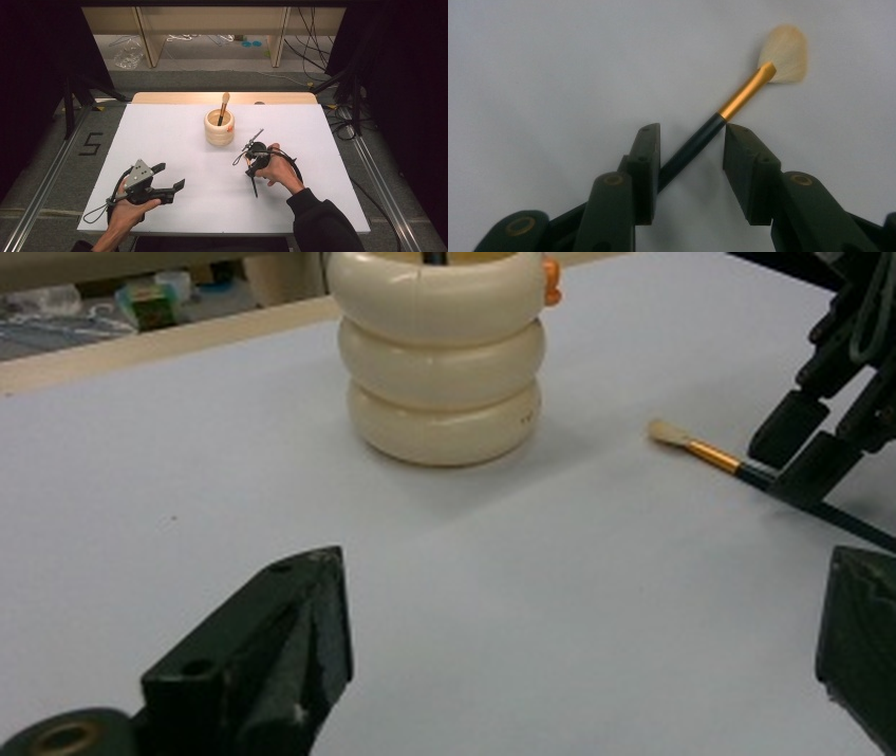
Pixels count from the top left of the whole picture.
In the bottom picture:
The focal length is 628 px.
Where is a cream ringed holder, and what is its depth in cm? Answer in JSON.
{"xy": [439, 345], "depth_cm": 27.4}
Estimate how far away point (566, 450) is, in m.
0.344
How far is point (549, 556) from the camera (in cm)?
27.8
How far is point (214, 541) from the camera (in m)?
0.270
